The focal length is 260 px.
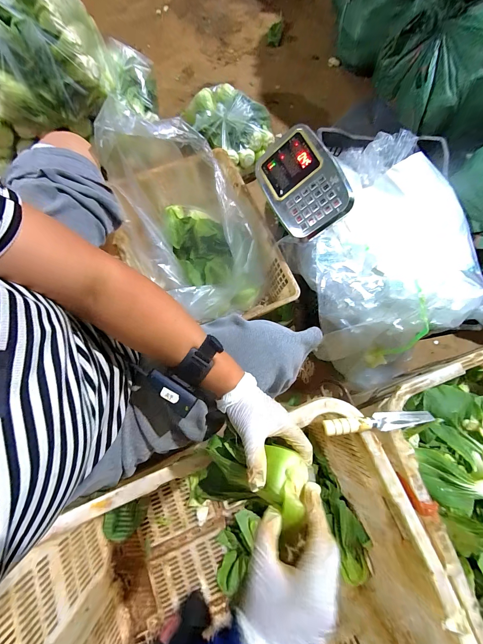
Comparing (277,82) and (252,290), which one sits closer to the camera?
(252,290)

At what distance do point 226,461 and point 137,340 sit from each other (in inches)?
7.22

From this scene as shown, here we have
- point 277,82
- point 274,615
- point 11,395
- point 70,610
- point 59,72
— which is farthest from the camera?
point 277,82

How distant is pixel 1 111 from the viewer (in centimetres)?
65.6

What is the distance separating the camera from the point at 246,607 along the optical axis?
242 millimetres

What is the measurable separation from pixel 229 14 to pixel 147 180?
3.866ft

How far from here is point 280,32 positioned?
3.593ft

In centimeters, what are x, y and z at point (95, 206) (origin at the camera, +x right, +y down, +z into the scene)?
(-28.0, -22.4, 49.3)

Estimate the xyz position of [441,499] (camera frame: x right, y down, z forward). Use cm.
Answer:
(40.2, 35.2, 54.6)

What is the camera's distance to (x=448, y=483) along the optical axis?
55.3cm

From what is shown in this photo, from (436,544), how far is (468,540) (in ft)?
0.629

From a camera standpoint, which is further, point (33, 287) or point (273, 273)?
point (273, 273)

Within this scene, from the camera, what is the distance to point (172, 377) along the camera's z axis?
0.337m

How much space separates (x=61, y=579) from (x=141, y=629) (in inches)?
10.93

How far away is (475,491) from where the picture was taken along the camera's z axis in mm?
542

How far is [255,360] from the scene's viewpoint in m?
0.371

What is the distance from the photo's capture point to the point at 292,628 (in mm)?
227

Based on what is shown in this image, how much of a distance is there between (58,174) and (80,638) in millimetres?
900

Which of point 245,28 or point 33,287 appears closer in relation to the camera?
point 33,287

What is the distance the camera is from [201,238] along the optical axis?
735 millimetres

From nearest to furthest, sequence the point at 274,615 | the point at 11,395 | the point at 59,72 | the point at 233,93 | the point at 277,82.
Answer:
the point at 11,395 < the point at 274,615 < the point at 59,72 < the point at 233,93 < the point at 277,82

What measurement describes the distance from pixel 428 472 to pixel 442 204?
0.667 metres

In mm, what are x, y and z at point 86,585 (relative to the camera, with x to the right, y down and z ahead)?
(-344, 581, 612)
